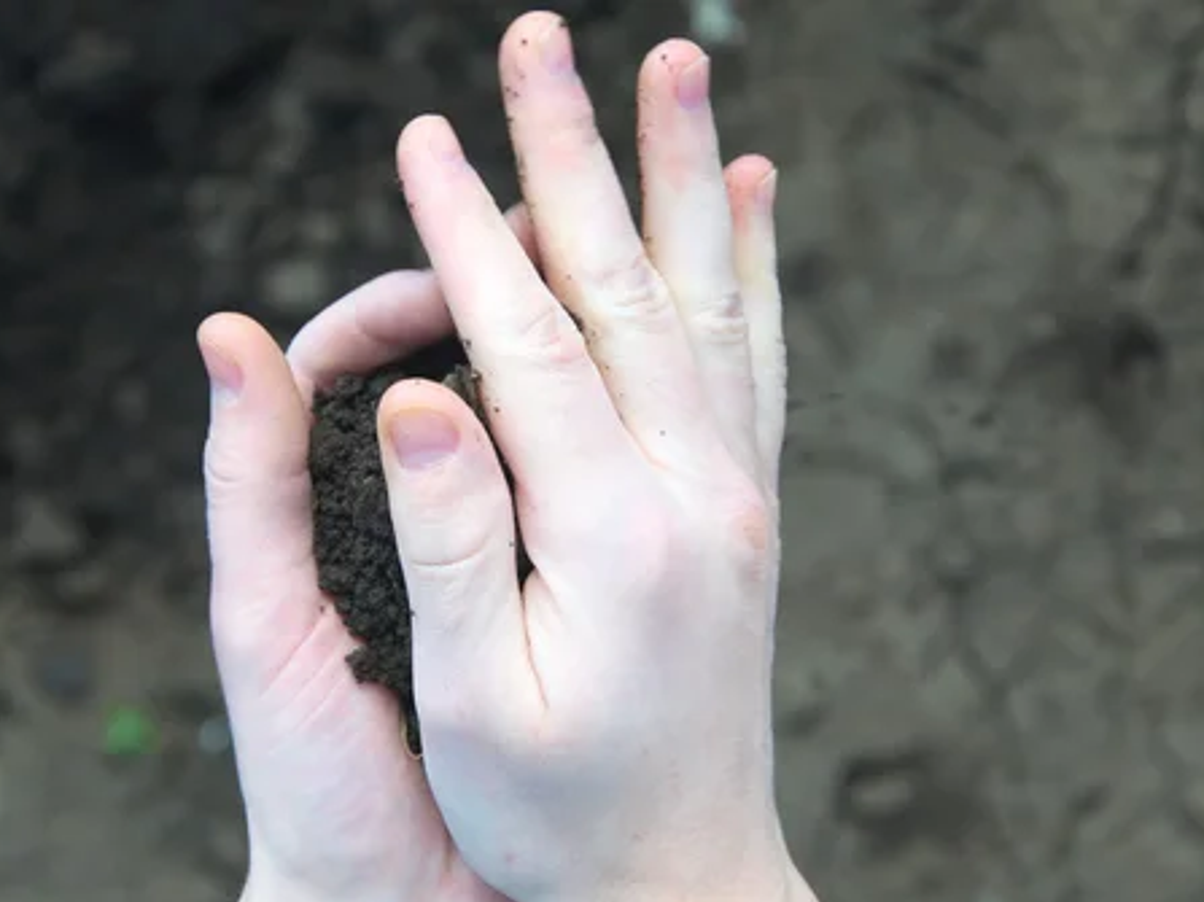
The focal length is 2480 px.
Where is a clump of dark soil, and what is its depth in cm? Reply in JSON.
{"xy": [370, 518], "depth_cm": 47.3}
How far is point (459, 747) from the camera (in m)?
0.442
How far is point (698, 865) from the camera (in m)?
0.451
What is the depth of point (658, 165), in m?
0.456
